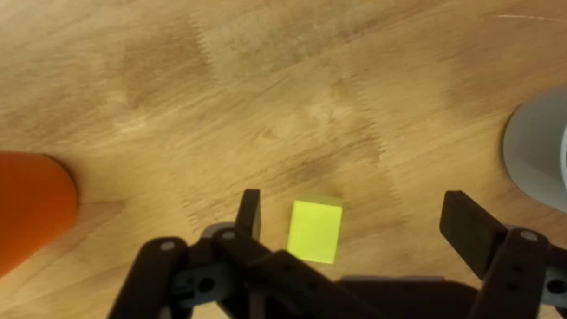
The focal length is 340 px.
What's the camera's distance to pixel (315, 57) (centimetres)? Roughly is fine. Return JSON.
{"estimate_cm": 21}

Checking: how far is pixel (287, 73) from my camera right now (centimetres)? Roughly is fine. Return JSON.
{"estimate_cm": 21}

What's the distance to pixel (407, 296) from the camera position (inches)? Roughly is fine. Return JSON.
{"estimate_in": 3}

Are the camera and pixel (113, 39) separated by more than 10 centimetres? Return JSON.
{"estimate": true}

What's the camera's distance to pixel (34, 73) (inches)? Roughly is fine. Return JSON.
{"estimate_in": 8}

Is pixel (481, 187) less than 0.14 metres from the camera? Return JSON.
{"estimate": false}

